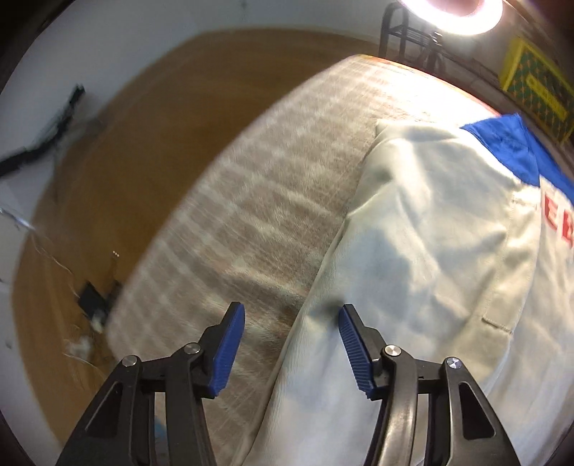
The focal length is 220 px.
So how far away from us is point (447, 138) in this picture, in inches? 6.0 inches
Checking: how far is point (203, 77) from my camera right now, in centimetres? 83.7 centimetres
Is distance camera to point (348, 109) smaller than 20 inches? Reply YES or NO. YES
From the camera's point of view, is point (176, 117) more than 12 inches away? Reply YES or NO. YES
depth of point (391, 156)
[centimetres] 15.2 centimetres
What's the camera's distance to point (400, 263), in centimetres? 13.2 centimetres
